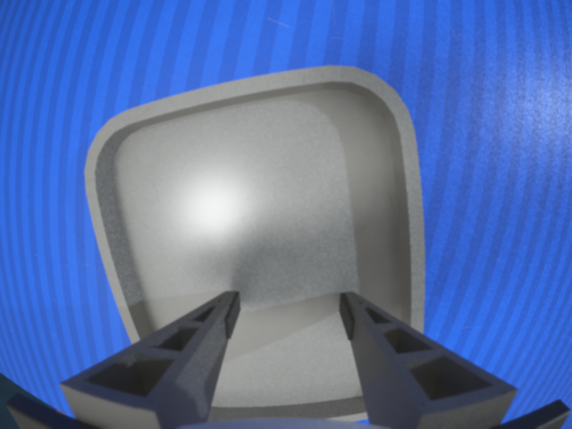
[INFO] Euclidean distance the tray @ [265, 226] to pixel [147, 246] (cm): 6
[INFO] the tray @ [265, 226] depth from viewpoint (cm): 12
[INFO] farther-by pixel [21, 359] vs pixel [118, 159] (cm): 4
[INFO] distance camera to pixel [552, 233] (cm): 12
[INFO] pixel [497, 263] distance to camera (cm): 12
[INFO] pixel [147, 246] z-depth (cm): 12
